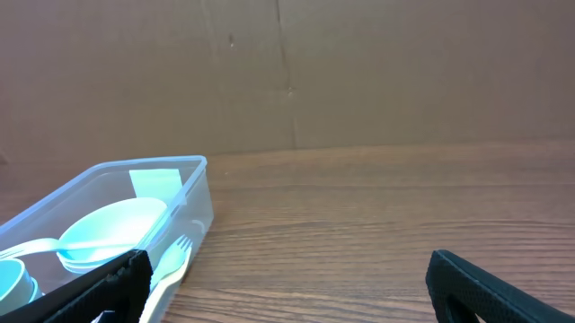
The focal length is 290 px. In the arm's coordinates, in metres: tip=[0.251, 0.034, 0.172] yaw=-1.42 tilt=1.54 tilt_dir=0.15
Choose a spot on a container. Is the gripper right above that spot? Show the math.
Container: pixel (163, 182)
Spot straight below the gripper: below the picture
Gap right in the picture ≈ -0.201 m
Gap up in the picture ≈ 0.308 m
Picture right, in the arm's axes = (cos(yaw), sin(yaw)) = (cos(-1.42), sin(-1.42)) = (0.150, -0.989)
Picture up, in the arm's axes = (-sin(yaw), cos(yaw)) = (0.989, 0.150)
Move = gap right * picture right + gap up * picture up = -0.201 * (0.150, -0.989) + 0.308 * (0.989, 0.150) = (0.274, 0.245) m
Target = tip + move = (0.251, 0.034) + (0.274, 0.245) = (0.525, 0.279) m
Distance to move = sqrt(0.274^2 + 0.245^2) = 0.368 m
Lined up (within 0.02 m)? 0.368 >= 0.02, so no
